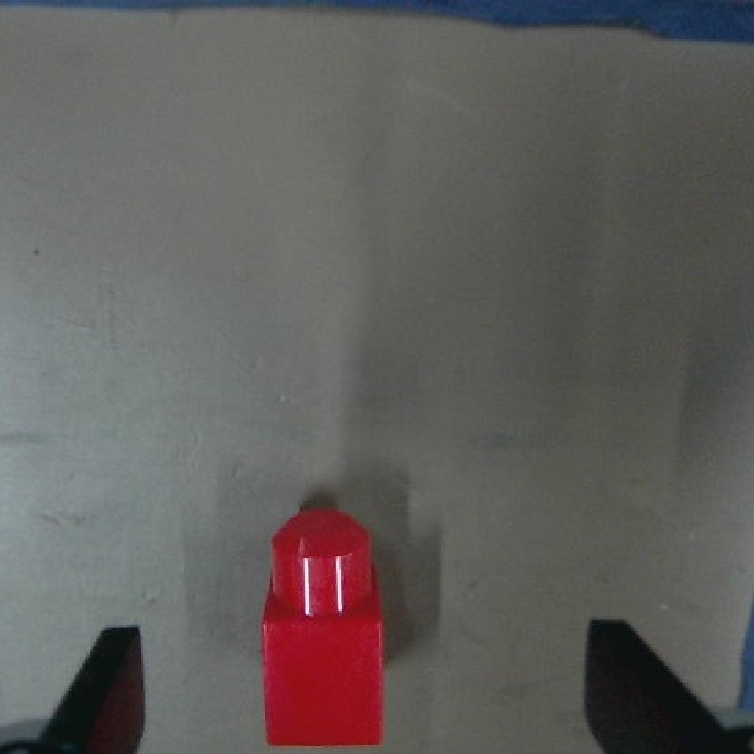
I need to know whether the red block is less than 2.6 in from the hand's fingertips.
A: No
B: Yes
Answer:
B
